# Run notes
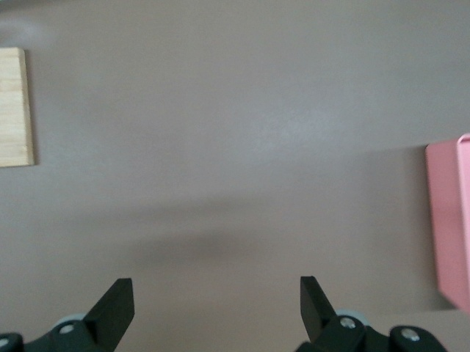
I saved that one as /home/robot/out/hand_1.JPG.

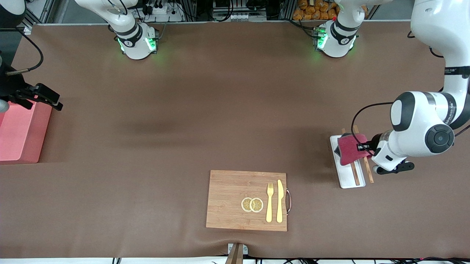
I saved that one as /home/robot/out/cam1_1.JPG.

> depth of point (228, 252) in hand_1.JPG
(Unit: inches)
23.1
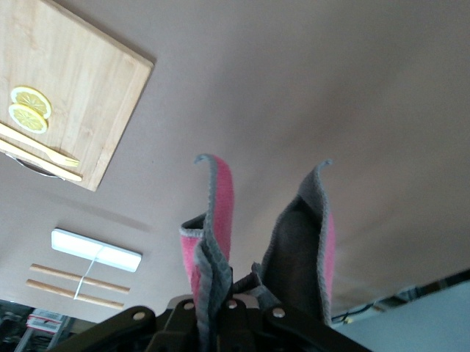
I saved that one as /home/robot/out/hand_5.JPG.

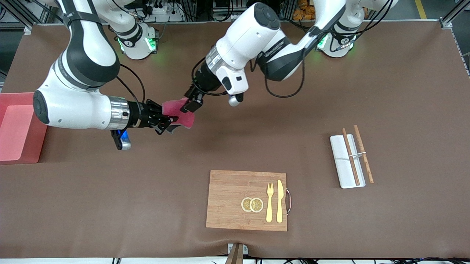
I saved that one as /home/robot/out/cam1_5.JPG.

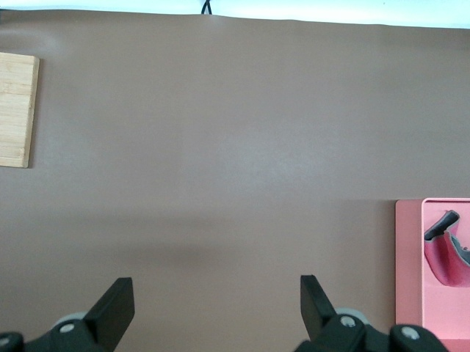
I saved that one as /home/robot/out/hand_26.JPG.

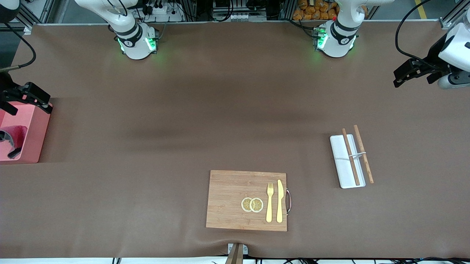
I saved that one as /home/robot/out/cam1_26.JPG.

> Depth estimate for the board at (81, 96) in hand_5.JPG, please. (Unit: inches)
17.2
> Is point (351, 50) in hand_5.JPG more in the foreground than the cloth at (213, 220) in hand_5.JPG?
No.
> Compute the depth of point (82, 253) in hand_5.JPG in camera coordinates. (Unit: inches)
31.8
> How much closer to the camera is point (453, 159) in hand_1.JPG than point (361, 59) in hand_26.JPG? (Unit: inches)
6.1
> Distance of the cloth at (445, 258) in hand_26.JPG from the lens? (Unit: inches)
23.3
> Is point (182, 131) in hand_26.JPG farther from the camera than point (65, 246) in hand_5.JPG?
No.
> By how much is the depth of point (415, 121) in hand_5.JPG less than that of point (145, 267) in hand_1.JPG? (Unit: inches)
6.5
